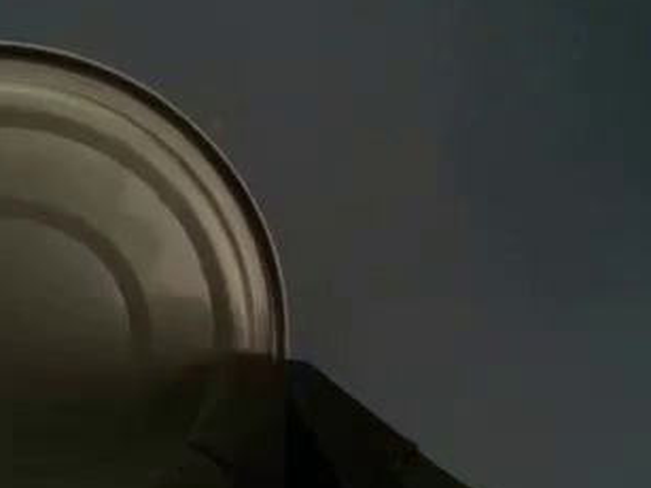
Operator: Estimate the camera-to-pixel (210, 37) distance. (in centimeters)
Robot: 14.7
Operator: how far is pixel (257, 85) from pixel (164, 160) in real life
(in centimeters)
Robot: 2.9
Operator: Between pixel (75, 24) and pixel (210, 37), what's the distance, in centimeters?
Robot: 2.9
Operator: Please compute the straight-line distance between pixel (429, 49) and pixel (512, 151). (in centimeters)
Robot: 3.3
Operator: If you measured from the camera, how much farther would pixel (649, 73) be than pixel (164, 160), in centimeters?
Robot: 6.8
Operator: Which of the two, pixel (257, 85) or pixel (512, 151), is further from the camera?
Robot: pixel (512, 151)
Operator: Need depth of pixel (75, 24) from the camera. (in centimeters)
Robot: 13.4
